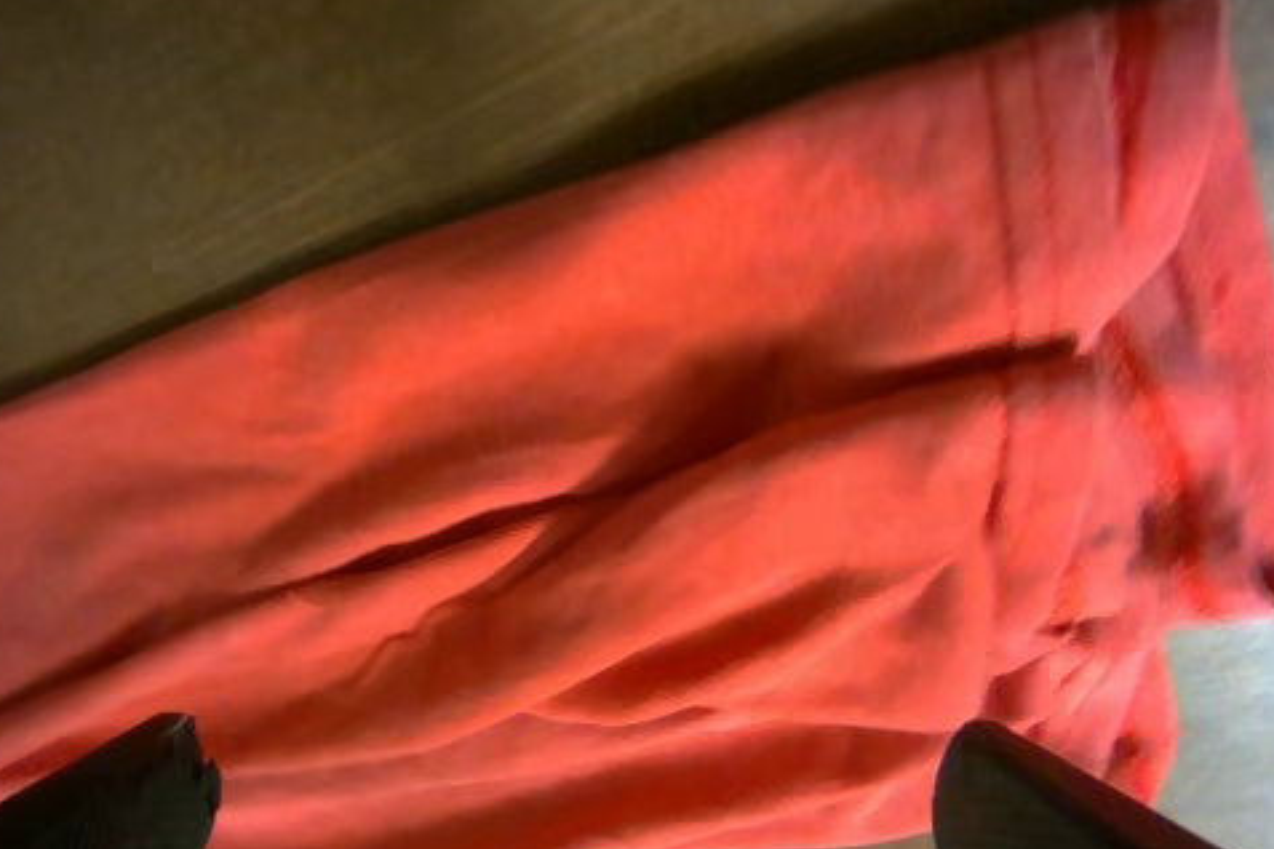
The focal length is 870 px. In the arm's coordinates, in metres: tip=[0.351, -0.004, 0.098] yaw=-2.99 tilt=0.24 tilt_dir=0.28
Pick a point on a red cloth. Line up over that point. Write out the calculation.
Red cloth: at (749, 465)
Going straight down, the gripper lands at: (682, 419)
Offset right in the image ≈ 0.014 m
Offset up in the image ≈ 0.000 m
Image right, in the arm's axes = (cos(yaw), sin(yaw)) = (cos(-2.99), sin(-2.99)) = (-0.989, -0.151)
Image up, in the arm's axes = (-sin(yaw), cos(yaw)) = (0.151, -0.989)
Move = offset right · image right + offset up · image up = 0.014 · (-0.989, -0.151) + 0.000 · (0.151, -0.989) = (-0.014, -0.002) m
Goal = tip + move = (0.351, -0.004) + (-0.014, -0.002) = (0.337, -0.006) m
Length of the move = √((-0.014)² + (-0.002)²) = 0.014 m
Lined up before moving (within 0.02 m)? 0.014 < 0.02, so yes
